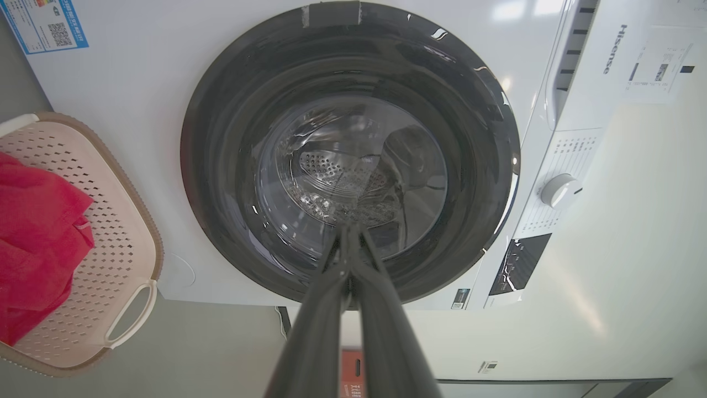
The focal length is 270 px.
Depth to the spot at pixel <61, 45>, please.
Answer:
36.9 centimetres or so.
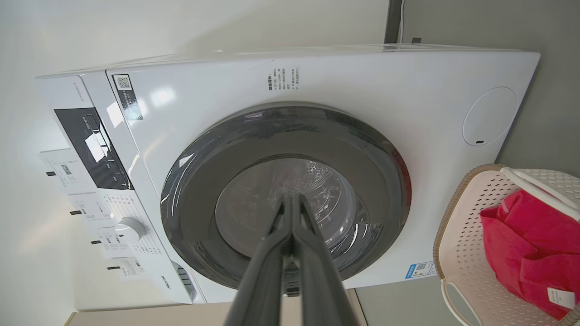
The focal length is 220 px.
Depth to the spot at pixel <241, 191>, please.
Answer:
47.4 centimetres or so.
